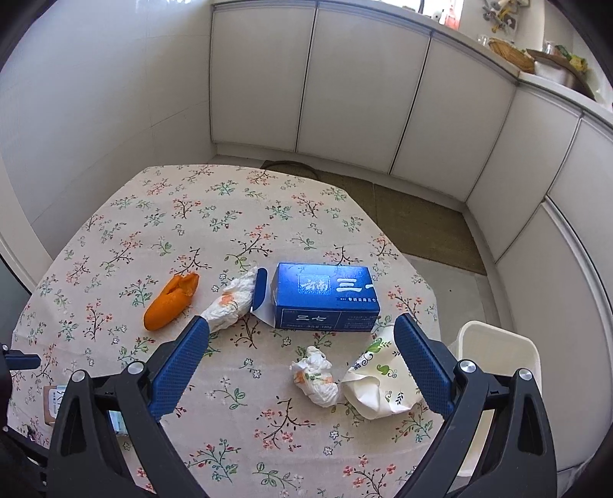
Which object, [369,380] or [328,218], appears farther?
[328,218]

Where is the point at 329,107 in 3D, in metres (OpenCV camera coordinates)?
(0.103, -0.536, 0.746)

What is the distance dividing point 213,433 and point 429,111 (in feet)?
3.307

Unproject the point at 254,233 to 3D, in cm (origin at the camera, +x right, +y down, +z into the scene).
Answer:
(-6.4, -2.7, 32.2)

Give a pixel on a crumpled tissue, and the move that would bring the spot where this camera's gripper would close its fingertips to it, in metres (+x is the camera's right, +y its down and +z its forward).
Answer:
(315,374), offset (0.012, 0.071, 0.060)

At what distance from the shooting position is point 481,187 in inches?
29.81

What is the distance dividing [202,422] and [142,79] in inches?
30.53

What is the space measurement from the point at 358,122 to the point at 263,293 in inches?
31.17

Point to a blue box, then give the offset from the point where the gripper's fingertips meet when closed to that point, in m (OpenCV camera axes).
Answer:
[325, 302], offset (0.022, 0.011, 0.096)

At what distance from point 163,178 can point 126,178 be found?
10.57 inches

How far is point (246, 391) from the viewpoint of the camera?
192 millimetres

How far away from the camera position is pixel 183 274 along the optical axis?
268 mm

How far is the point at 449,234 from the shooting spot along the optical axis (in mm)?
822

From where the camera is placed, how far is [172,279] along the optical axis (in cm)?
24.3

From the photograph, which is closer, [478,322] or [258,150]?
[478,322]

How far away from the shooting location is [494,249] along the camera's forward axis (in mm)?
641

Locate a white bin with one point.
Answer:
[498, 344]

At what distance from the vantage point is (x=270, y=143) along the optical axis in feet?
2.974

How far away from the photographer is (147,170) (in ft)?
1.395

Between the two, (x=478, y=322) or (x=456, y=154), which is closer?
(x=478, y=322)
